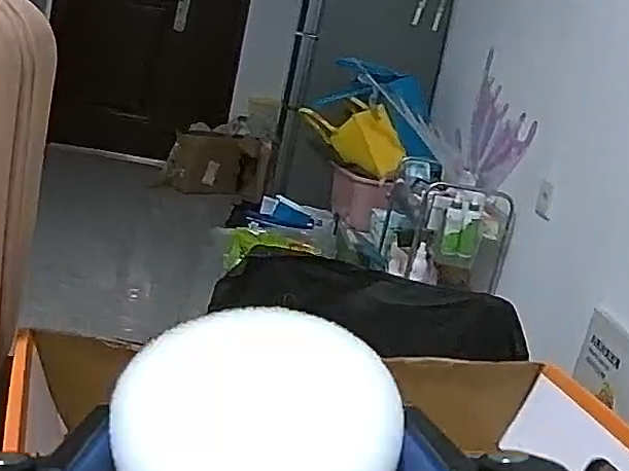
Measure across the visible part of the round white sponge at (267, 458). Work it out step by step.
Physical span ≈ 4.9 cm
Edge pixels: (113, 458), (398, 458)
Apparent span = 398 - 113 = 285 px
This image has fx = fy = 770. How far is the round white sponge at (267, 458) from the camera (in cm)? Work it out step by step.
Distance from the camera = focal length * physical span / apparent span = 770 * 4.9 / 285 = 13.2 cm
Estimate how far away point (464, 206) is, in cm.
183.6
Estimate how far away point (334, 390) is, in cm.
13.3
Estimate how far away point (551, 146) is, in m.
1.800
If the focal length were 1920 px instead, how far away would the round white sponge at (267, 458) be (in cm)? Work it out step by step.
Distance from the camera = focal length * physical span / apparent span = 1920 * 4.9 / 285 = 33.0 cm
